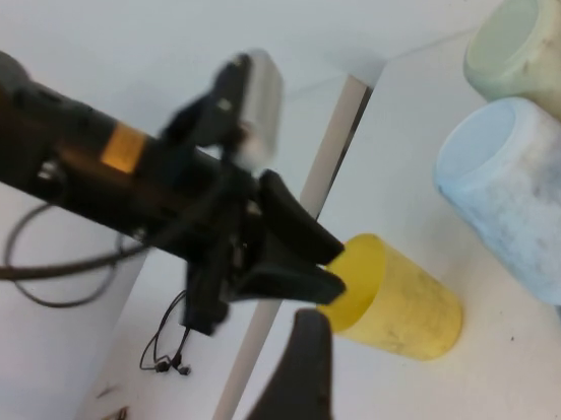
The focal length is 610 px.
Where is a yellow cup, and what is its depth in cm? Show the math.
Position in the image: (393, 308)
Edges: (364, 343), (418, 267)
Size in pixels = sqrt((418 - 364)**2 + (343 - 267)**2) = 93 px
Real size ~ 6.7 cm
Distance from the camera = focal length * real size / size in pixels = 610 * 6.7 / 93 = 43.9 cm
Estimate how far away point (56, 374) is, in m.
1.452
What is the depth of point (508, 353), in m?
0.403
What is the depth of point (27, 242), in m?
1.454
